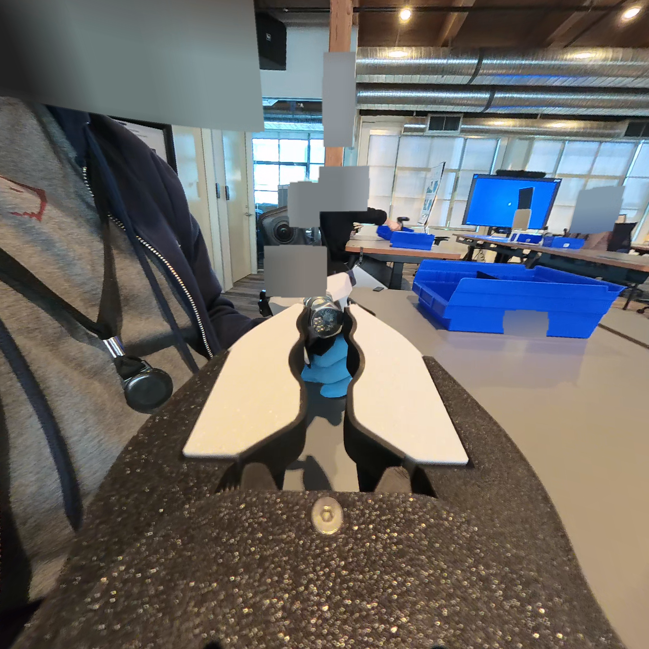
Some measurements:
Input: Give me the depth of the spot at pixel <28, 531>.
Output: 14.5 centimeters
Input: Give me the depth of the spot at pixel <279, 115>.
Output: 437.9 centimeters
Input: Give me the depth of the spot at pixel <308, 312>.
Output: 13.1 centimeters
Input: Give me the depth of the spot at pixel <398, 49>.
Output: 346.4 centimeters
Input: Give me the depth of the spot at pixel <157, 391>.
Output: 21.8 centimeters
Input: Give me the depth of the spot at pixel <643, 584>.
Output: 15.8 centimeters
